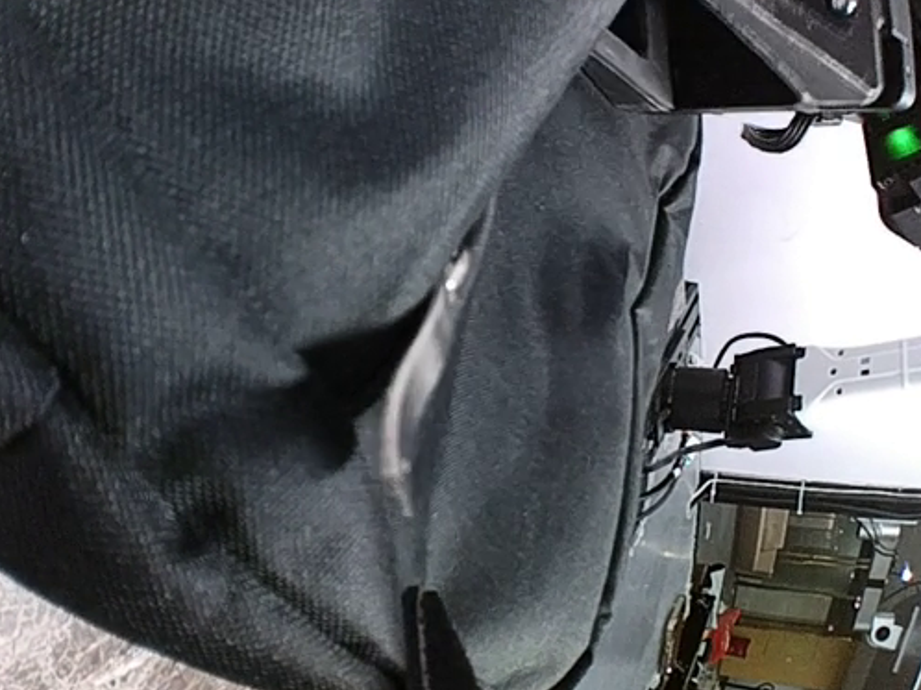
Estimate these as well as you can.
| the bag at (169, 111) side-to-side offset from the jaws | Left 3 cm. |
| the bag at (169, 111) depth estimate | 9 cm. |
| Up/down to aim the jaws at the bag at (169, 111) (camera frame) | Up. |
